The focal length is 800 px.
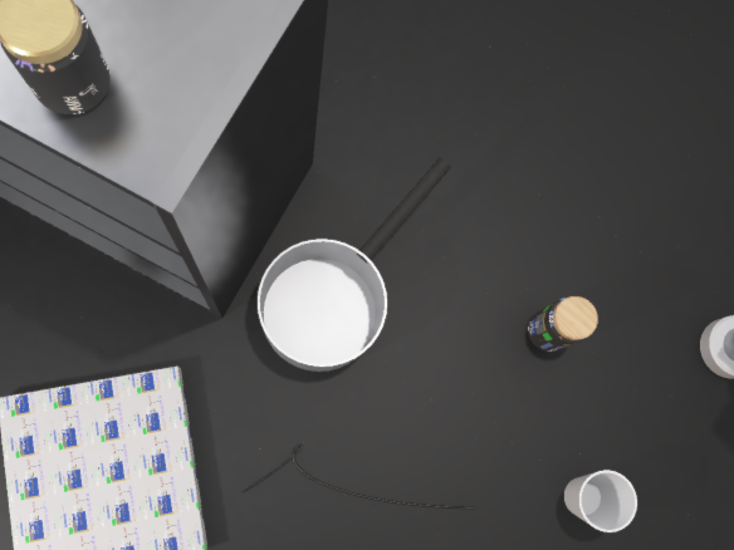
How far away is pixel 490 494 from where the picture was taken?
111.7 centimetres

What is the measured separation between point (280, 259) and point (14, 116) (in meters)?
0.481

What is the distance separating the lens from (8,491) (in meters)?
1.024

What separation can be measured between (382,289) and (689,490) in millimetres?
533

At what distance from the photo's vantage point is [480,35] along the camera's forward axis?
4.151 ft

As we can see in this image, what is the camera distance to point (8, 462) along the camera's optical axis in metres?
1.032

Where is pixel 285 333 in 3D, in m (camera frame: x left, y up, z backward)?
(0.114, -0.082, -1.132)

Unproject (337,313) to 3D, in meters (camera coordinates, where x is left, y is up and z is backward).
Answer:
(0.042, -0.055, -1.146)

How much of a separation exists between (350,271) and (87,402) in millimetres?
398

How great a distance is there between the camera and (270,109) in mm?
766

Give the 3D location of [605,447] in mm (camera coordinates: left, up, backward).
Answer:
(-341, -247, -1147)

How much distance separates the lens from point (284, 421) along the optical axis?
111.0 cm

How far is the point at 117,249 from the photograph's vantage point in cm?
112.1

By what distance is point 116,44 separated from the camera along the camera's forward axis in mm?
654

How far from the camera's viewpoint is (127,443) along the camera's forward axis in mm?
1051
